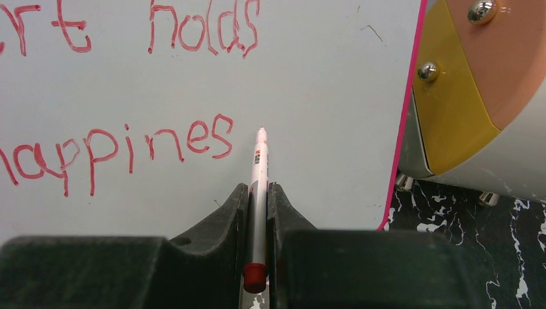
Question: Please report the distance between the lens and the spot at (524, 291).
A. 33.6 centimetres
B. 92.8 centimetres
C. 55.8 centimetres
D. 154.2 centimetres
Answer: A. 33.6 centimetres

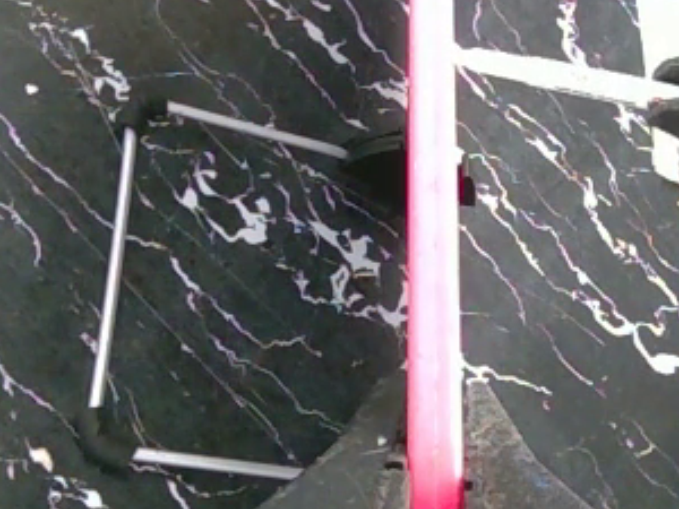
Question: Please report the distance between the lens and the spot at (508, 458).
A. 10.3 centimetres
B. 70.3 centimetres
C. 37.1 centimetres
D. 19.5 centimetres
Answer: A. 10.3 centimetres

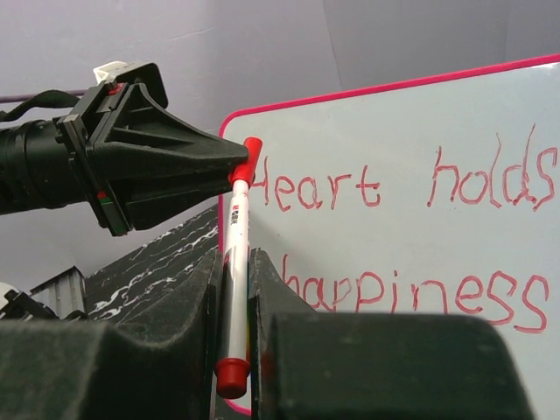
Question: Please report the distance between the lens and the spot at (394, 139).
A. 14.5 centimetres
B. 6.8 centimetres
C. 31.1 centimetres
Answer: C. 31.1 centimetres

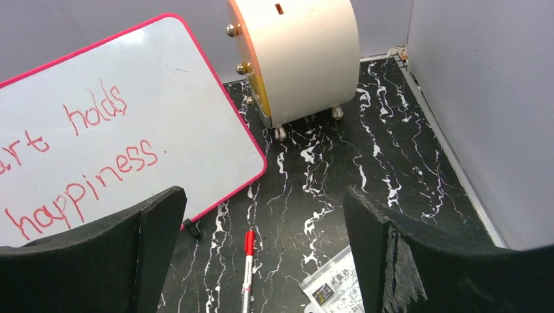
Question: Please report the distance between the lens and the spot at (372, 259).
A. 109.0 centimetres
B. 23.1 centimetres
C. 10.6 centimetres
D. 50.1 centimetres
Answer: C. 10.6 centimetres

